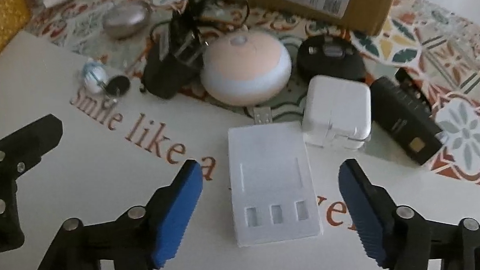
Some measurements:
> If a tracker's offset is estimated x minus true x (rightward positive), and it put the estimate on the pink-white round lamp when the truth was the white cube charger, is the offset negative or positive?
negative
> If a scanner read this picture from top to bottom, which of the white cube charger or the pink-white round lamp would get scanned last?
the white cube charger
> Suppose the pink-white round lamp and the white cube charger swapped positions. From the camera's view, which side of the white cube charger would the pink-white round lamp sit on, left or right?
right
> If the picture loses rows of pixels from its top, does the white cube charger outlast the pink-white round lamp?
yes
